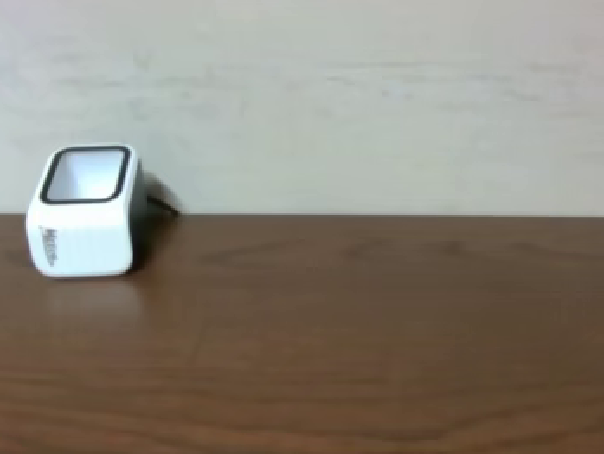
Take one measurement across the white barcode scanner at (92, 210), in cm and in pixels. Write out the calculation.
Actual span ≈ 8.6 cm
Edge pixels: (28, 210), (130, 210)
Span in pixels = 130 - 28 = 102 px
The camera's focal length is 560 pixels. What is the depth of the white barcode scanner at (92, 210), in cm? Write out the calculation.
Depth = focal length * actual span / span in pixels = 560 * 8.6 / 102 = 47.2 cm
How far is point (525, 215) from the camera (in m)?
0.594
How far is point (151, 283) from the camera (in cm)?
48.5
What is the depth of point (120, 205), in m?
0.468
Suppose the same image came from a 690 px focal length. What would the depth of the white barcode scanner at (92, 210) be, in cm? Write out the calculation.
Depth = focal length * actual span / span in pixels = 690 * 8.6 / 102 = 58.2 cm
